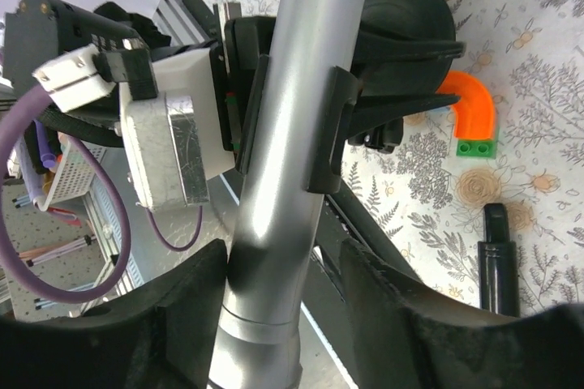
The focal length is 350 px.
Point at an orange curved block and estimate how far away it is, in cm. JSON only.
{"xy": [474, 109], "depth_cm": 31.8}
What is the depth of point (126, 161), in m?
0.798
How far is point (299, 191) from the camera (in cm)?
11.7
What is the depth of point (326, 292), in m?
0.459
